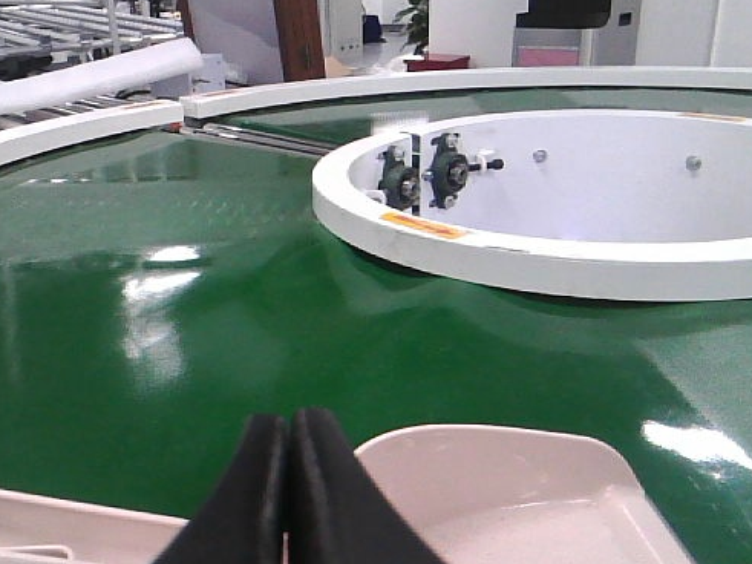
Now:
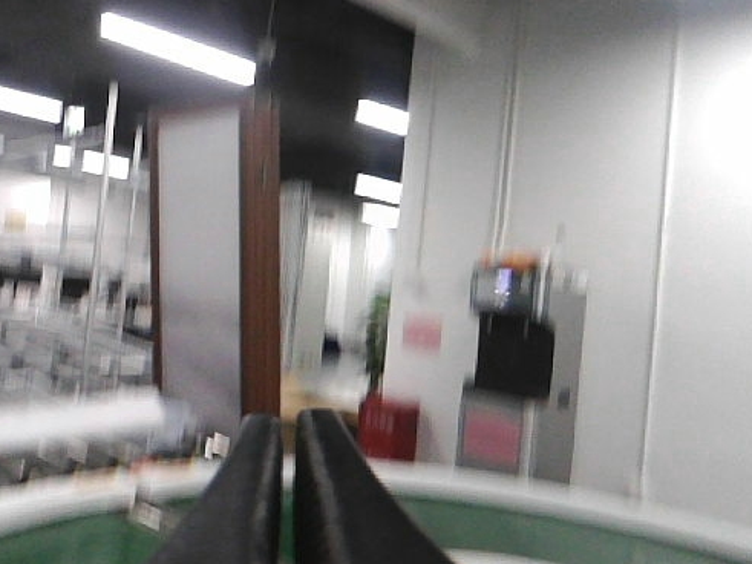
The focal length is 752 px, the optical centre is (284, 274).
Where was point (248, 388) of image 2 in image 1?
[285, 18]
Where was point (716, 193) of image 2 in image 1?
out of view
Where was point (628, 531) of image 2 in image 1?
[698, 85]
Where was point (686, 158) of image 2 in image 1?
out of view
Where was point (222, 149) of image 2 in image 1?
out of view
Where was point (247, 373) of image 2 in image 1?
[281, 1]
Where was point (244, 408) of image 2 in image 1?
[283, 41]
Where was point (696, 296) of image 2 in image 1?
out of view
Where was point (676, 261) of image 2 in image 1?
out of view
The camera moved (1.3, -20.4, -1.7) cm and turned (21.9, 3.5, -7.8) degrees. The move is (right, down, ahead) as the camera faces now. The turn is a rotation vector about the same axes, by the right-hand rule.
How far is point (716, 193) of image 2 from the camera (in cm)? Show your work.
Same point in image 1: out of view, so can't triangulate
Depth ≈ 345.3 cm
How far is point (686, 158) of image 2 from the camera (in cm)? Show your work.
Same point in image 1: out of view, so can't triangulate
Depth ≈ 355.2 cm
